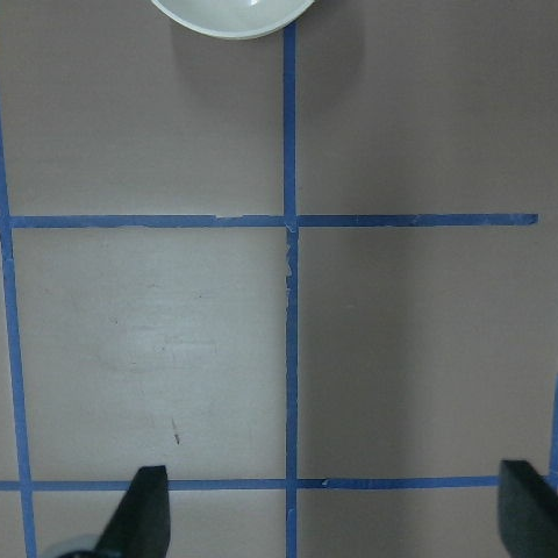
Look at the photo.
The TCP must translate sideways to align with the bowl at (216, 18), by 7.0 centimeters left.
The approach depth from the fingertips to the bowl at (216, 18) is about 28.5 centimeters.
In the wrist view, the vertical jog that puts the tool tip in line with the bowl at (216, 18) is 23.1 centimeters up.
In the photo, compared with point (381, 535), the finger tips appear higher.
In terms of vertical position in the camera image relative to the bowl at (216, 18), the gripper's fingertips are further down.
